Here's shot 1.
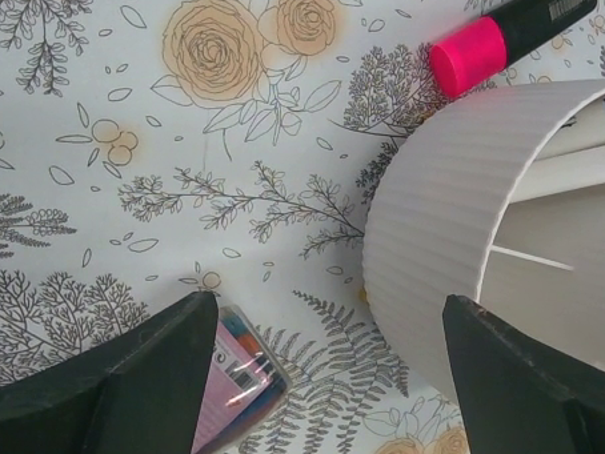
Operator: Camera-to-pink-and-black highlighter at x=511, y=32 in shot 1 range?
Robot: 24.0 cm.
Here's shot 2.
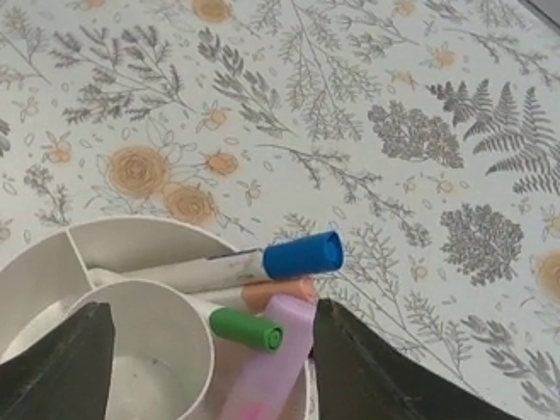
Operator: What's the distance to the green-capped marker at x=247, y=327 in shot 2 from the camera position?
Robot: 27.0 cm.
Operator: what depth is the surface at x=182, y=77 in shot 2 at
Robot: 47.5 cm.
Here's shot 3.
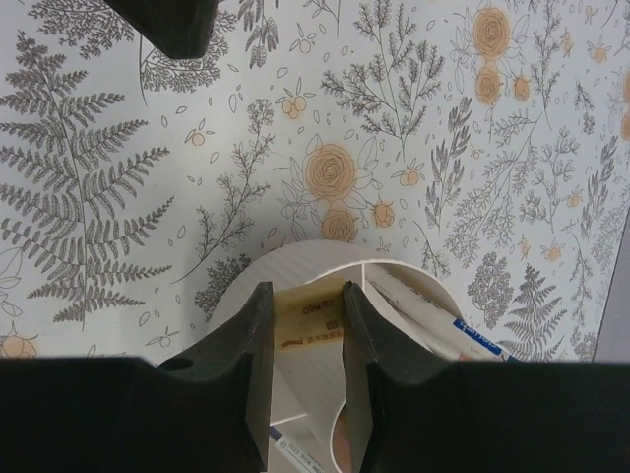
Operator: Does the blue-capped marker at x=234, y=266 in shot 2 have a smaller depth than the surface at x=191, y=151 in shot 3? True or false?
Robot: False.
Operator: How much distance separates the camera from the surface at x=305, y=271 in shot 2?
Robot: 27.1 cm.
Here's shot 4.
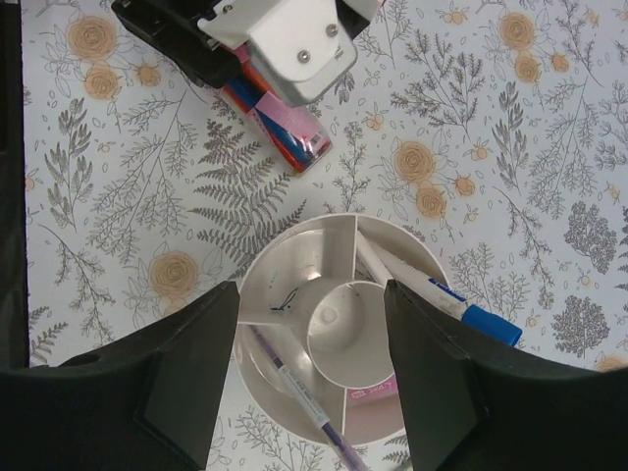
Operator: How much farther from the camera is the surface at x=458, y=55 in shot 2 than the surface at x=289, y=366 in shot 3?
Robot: 32.6 cm.
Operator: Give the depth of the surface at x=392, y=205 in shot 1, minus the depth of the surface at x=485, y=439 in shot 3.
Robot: 17.3 cm.
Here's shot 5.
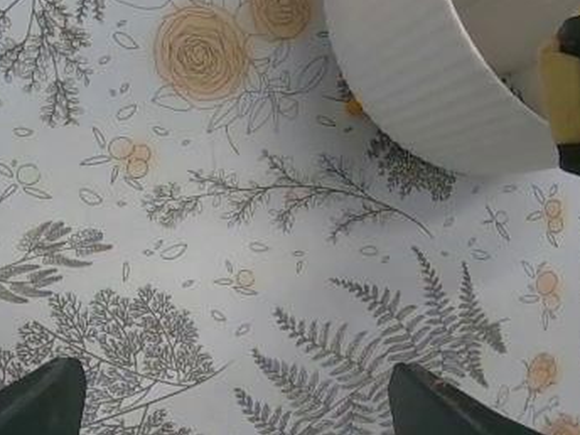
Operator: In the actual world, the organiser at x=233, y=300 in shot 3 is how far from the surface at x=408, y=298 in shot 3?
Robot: 10.1 cm.
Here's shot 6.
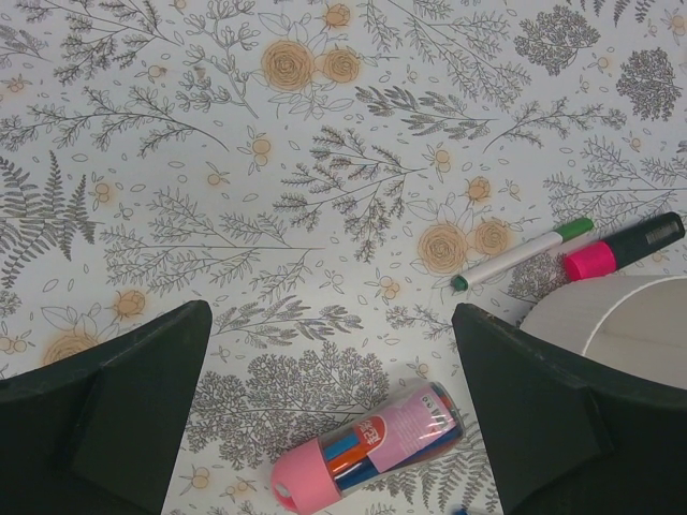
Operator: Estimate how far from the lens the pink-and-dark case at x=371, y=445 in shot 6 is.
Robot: 27.4 cm.
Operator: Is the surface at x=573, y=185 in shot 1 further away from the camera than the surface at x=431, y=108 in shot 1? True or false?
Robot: False.
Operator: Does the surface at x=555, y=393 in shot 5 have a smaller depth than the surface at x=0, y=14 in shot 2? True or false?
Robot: True.
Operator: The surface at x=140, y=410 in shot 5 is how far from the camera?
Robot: 25.3 cm.
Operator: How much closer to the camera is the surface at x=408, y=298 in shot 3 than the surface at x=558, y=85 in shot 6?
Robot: 11.3 cm.
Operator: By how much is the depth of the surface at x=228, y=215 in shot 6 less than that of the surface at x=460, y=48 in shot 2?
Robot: 23.9 cm.
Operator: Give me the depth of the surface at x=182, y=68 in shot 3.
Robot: 22.8 cm.
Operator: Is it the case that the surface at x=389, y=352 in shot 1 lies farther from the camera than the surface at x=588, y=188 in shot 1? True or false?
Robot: True.
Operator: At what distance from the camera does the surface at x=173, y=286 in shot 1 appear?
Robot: 21.8 cm.
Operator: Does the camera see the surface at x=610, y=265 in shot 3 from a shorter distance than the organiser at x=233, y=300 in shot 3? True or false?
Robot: False.
